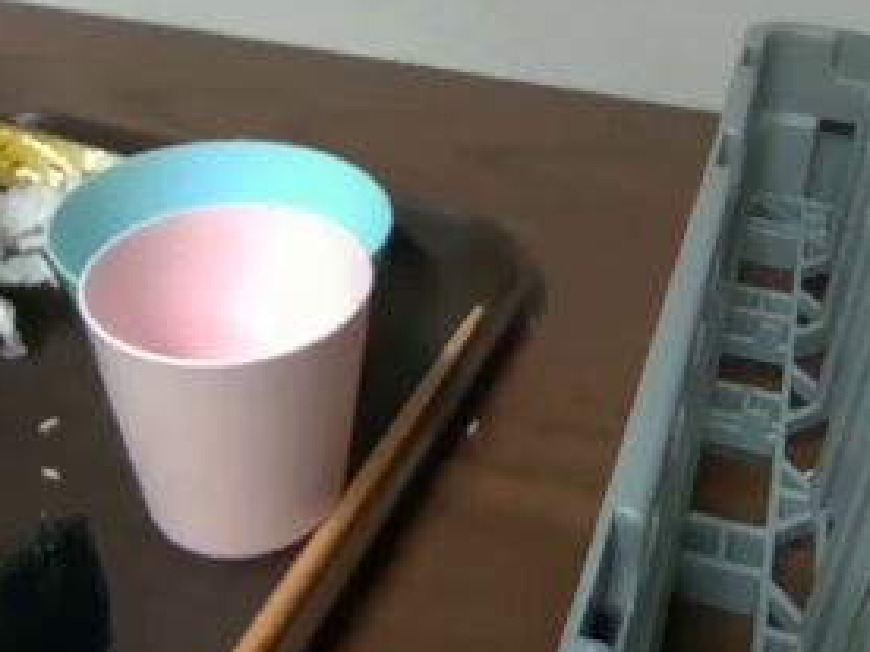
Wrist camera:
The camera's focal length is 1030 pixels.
real length of the cup located at (x=228, y=288) ... 4in.
